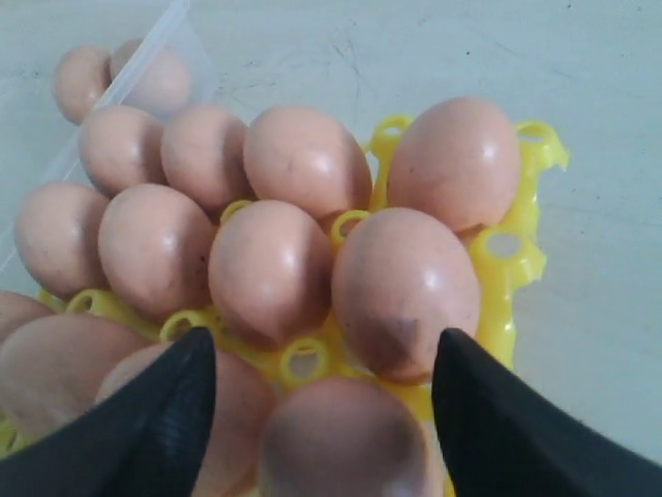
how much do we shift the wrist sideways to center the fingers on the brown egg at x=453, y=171 0.039 m to the right or so.
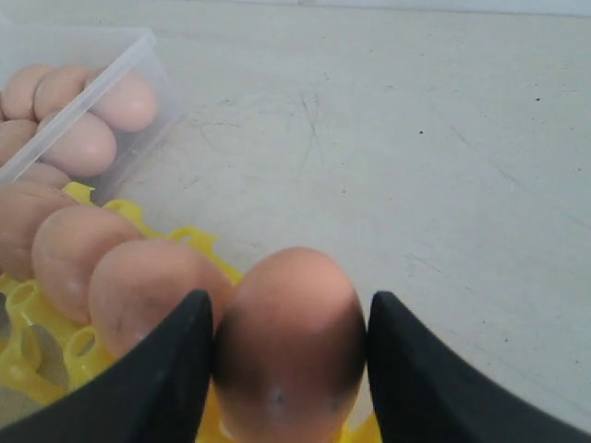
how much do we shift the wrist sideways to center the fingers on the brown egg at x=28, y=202 0.111 m to the left or so.
